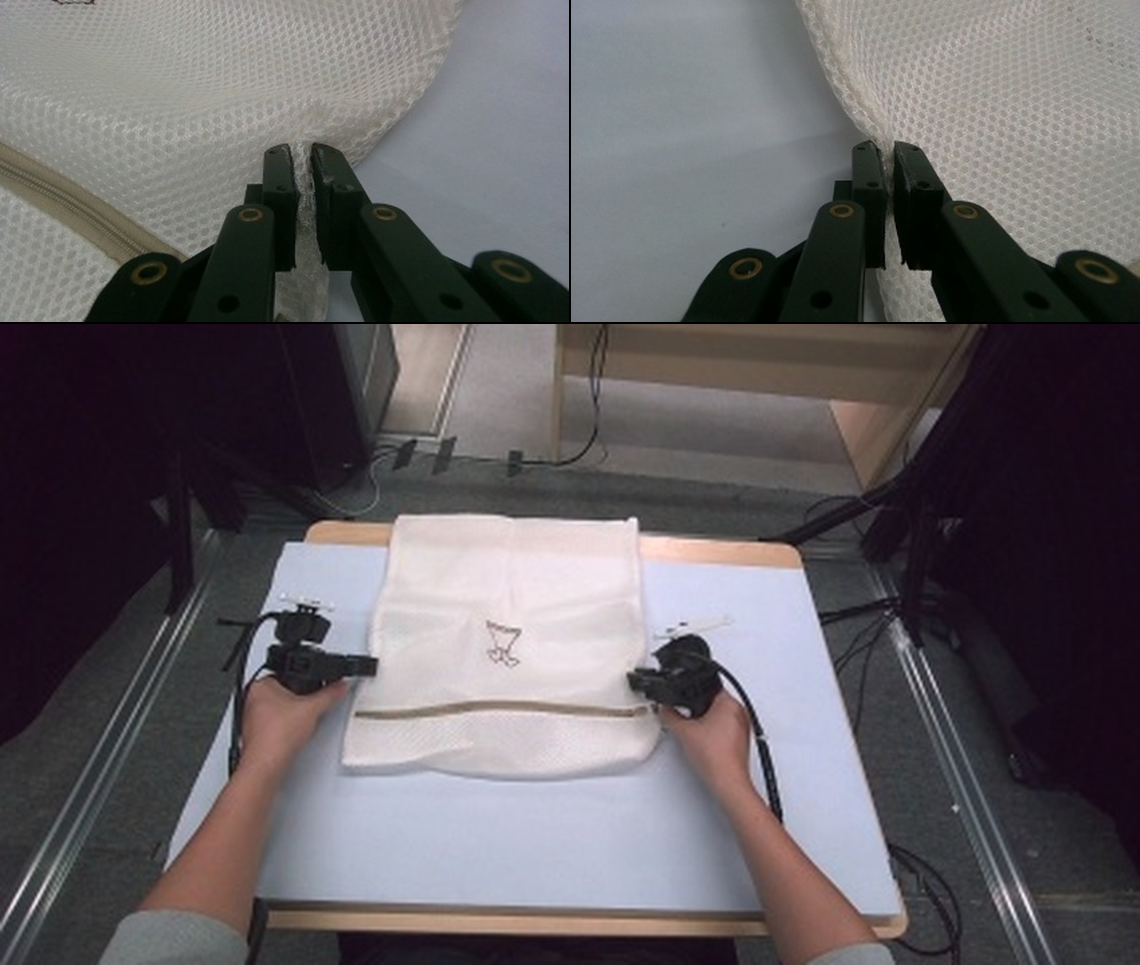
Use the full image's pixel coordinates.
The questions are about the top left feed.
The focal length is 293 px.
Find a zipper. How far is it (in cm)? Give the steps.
Position in the image: (60, 195)
Edges: (73, 230), (96, 196)
Size in the image = sqrt((96 - 73)^2 + (230 - 196)^2) = 41 px
True size ≈ 1.4 cm
Distance from the camera = focal length * true size / size in the image = 293 * 1.4 / 41 = 10.0 cm
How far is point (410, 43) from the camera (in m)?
0.122
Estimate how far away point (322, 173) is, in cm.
8.3
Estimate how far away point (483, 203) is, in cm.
11.7
